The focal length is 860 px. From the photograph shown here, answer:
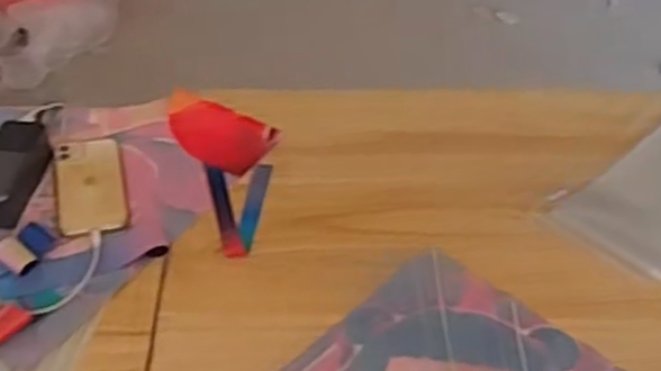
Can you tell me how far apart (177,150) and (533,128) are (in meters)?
0.42

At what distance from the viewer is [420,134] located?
3.428 feet

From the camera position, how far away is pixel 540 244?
0.97 metres

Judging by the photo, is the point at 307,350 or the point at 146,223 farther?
the point at 146,223

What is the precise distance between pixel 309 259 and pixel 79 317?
239 mm

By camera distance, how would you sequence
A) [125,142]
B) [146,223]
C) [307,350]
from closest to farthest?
[307,350] < [146,223] < [125,142]

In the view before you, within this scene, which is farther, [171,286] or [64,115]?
[64,115]

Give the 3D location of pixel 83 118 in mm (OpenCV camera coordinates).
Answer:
(-304, -82, 1053)

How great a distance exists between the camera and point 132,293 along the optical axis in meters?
0.87

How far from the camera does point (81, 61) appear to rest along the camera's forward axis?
1990 mm

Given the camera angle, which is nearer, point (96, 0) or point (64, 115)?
point (64, 115)

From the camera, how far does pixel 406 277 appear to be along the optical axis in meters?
0.89

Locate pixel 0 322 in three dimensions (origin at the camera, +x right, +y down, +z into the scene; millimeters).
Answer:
(-317, 131, 825)

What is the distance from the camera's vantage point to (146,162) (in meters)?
1.00

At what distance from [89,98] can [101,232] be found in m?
1.12

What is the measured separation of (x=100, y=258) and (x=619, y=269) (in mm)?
548

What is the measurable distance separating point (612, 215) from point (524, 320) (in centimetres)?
18.8

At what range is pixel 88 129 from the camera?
3.413 ft

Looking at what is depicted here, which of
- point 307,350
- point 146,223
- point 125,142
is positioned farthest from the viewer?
point 125,142

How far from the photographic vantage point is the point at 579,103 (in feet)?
3.45

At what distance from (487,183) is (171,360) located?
0.42 metres

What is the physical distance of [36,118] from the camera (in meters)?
1.01

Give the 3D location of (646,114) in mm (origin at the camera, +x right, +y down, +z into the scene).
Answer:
(388, -88, 1054)
